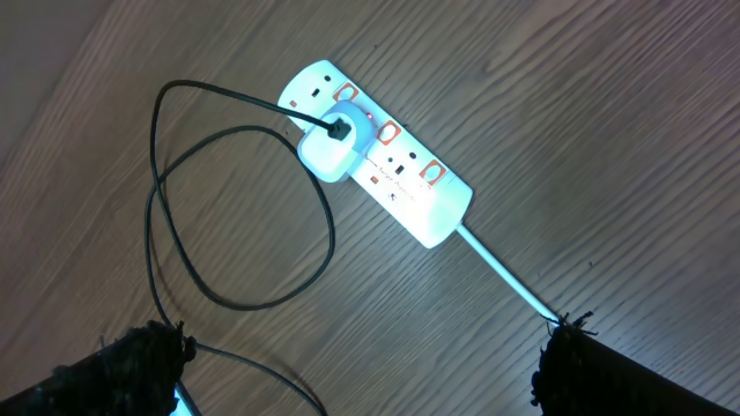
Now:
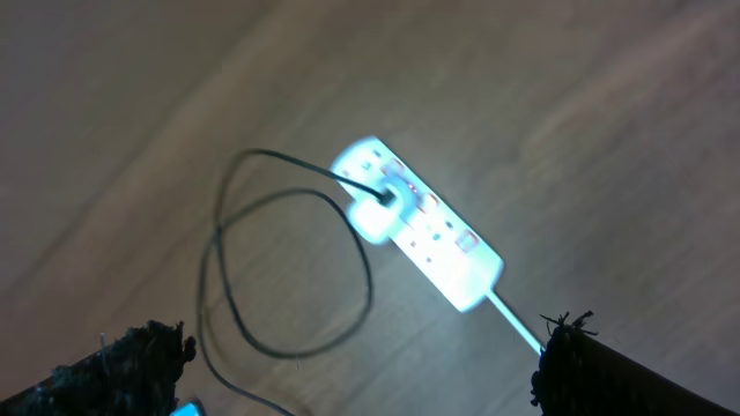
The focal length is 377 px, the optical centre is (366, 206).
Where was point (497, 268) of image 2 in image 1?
[467, 200]
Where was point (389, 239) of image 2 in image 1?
[347, 176]
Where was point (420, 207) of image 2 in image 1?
[379, 138]
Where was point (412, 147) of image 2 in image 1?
[367, 67]
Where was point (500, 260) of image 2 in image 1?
[469, 190]
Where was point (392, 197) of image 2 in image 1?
[347, 128]
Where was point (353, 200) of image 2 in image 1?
[303, 134]
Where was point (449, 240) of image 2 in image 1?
[413, 173]
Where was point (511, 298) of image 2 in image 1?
[482, 230]
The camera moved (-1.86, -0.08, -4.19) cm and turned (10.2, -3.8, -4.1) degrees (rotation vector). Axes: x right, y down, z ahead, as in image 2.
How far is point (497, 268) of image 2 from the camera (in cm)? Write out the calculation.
Same point in image 1: (467, 200)
Lens distortion: small
Corrected for the turn = (467, 200) rotated by (-10.2, 3.8, 4.1) degrees = (494, 277)
Parallax in y = 277 - 268 = 9 px, too small to triangulate
Depth by eye ≈ 36.0 cm
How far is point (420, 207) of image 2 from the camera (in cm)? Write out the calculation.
Same point in image 1: (379, 138)
Lens distortion: small
Corrected for the turn = (379, 138) rotated by (-10.2, 3.8, 4.1) degrees = (406, 208)
Parallax in x = 406 - 420 = -14 px
Pixels from centre = 406 - 366 = 40 px
Depth = (focal length · move right - pixels from centre · move ahead) / parallax = (377 · (-1.86) - 40 · (-4.19)) / (-14) = (-701.22 - (-167.6)) / (-14) = -533.62 / (-14) = 38.1 cm
